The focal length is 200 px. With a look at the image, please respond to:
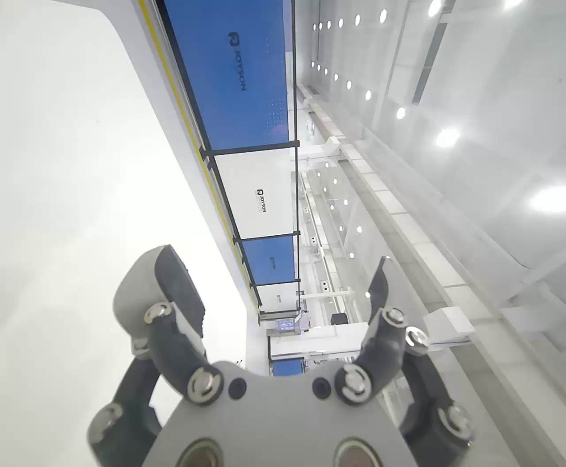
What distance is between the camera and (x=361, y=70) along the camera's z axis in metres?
4.750

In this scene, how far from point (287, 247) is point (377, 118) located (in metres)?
4.309

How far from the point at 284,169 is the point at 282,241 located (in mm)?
801

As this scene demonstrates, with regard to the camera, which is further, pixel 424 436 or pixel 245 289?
pixel 245 289

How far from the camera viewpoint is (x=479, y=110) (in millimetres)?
2733

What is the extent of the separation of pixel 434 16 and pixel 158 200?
503.4 cm

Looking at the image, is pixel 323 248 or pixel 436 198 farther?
pixel 323 248

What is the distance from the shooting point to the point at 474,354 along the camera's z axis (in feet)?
9.617

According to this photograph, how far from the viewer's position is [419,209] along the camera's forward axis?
3.971m

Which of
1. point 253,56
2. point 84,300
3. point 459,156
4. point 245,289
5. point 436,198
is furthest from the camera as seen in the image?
point 436,198

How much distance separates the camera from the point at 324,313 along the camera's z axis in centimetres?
446.9

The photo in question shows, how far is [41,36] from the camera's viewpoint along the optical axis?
0.173 meters

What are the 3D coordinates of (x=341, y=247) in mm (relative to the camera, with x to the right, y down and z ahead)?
(1769, 336, 5317)

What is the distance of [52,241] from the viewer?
0.561 ft

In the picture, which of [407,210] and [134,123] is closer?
[134,123]

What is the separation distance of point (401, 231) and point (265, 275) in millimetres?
2928

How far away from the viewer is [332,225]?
5591 mm

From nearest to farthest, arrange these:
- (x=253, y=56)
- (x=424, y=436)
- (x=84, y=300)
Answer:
(x=424, y=436) → (x=84, y=300) → (x=253, y=56)

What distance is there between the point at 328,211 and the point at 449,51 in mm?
3591

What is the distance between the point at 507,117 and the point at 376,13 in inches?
139.10

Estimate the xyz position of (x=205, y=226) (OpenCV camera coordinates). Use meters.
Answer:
(-0.191, -0.024, 0.532)

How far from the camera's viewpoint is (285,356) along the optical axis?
10.675ft

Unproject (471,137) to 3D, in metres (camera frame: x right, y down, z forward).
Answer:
(2.881, -1.446, 2.911)
